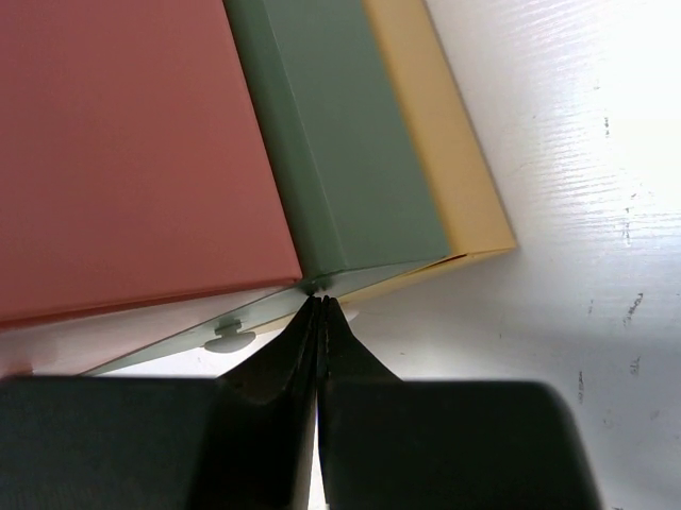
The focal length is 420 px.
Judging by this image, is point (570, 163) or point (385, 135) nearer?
point (385, 135)

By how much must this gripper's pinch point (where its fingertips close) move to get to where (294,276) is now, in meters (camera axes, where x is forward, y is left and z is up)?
(-0.048, 0.005, 0.013)

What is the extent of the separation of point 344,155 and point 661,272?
0.147 m

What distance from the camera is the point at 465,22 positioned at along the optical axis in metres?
0.215

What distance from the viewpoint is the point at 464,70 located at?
0.217 m

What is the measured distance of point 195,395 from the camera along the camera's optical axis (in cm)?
3.3

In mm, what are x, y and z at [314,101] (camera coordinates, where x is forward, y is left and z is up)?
(115, 7, 44)

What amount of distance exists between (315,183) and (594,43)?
6.22 inches

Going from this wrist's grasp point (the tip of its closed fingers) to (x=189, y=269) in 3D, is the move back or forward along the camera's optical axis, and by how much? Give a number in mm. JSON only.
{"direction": "back", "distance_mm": 67}

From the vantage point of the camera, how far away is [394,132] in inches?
5.71

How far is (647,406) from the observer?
177 mm

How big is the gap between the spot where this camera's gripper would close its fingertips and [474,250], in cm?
6.3

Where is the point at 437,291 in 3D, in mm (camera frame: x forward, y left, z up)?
(237, -55, -17)

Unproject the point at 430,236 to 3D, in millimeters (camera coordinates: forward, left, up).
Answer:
(140, -30, 8)

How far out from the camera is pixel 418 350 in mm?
247

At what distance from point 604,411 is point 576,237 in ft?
0.264

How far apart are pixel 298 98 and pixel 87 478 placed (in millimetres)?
101

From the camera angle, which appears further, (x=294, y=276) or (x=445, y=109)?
(x=445, y=109)

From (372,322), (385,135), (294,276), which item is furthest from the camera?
(372,322)

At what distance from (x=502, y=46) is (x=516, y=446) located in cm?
22.2

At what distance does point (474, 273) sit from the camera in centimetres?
22.2

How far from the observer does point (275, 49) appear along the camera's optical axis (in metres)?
0.111

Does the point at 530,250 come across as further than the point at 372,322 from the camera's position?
No

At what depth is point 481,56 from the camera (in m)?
0.211

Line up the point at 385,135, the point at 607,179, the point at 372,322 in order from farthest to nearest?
1. the point at 372,322
2. the point at 607,179
3. the point at 385,135

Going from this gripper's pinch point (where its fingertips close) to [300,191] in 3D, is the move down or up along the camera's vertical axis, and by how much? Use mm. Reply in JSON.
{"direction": "up", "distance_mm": 34}
